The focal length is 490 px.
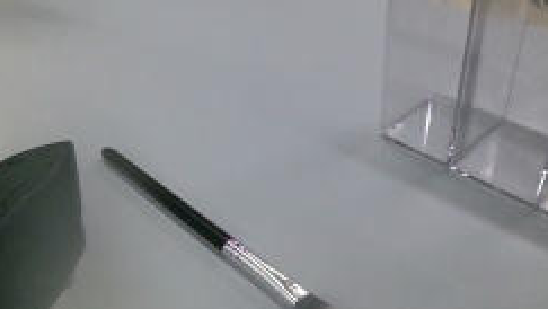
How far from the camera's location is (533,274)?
0.184 metres

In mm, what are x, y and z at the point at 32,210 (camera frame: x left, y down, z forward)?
(33, 8, 68)

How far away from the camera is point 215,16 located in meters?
0.417

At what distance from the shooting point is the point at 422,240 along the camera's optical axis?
0.659ft

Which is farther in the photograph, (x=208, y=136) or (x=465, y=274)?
(x=208, y=136)

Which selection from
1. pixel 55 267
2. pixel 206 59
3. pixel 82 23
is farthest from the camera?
pixel 82 23

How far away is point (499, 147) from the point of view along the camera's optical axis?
0.685 ft

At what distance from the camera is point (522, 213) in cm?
20.9

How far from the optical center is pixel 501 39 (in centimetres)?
18.4

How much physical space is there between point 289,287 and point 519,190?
109 millimetres

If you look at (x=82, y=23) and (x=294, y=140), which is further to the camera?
(x=82, y=23)

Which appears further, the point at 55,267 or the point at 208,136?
the point at 208,136

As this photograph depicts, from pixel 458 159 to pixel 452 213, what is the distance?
0.097ft

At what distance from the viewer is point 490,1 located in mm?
180

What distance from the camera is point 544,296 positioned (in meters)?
0.176

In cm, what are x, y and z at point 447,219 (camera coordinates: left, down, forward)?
(-7.4, 2.7, 20.9)

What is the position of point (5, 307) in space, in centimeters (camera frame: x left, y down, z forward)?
(3.4, 2.0, 6.4)

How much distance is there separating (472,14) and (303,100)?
12.5 cm

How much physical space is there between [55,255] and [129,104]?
24.0 cm

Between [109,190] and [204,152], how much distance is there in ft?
0.168

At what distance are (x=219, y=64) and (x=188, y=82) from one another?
0.031m

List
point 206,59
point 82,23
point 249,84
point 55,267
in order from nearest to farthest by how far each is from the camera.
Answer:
point 55,267, point 249,84, point 206,59, point 82,23

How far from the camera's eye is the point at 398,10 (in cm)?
21.4
